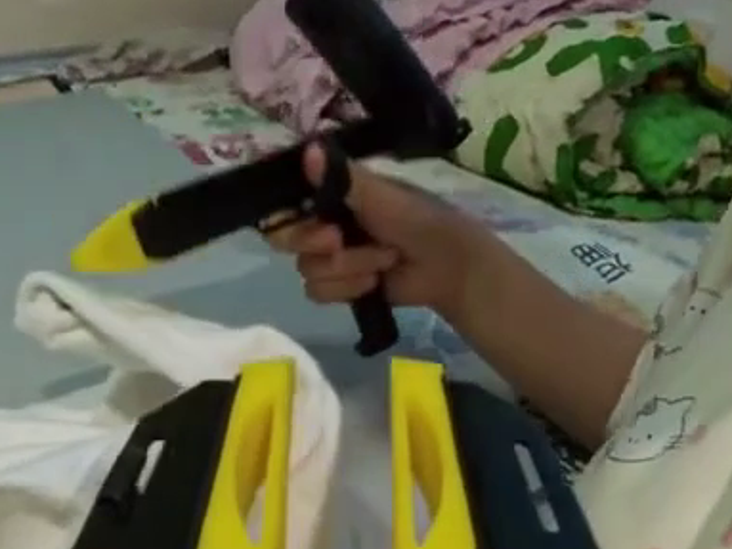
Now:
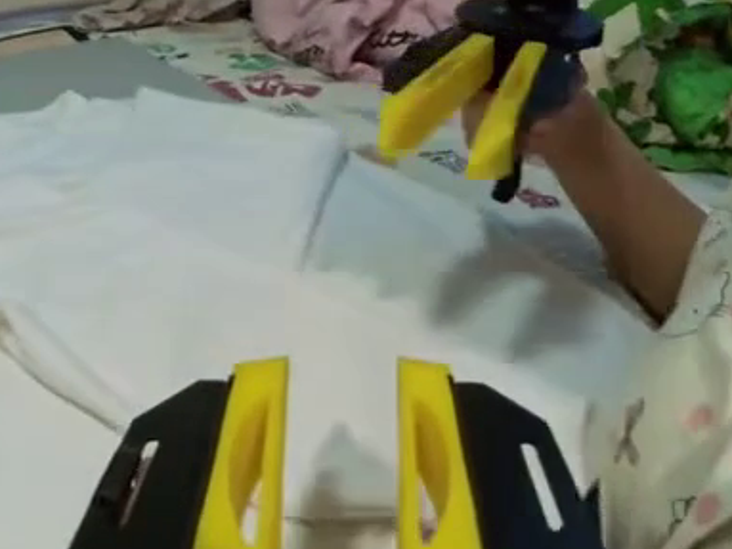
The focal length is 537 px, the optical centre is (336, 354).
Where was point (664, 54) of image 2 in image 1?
[630, 102]
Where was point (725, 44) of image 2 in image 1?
[695, 86]
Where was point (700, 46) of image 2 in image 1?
[669, 90]
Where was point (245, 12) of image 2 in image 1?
[224, 61]
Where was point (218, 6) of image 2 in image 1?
[198, 56]
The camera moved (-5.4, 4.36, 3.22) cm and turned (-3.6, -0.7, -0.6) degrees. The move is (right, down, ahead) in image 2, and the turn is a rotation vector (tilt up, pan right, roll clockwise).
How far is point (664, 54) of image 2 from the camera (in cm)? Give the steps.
Match in image 1: (630, 102)
Lens distortion: too large to triangulate
Depth: about 102.6 cm
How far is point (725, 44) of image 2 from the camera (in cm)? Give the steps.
Match in image 1: (695, 86)
Lens distortion: too large to triangulate
Depth: about 112.7 cm
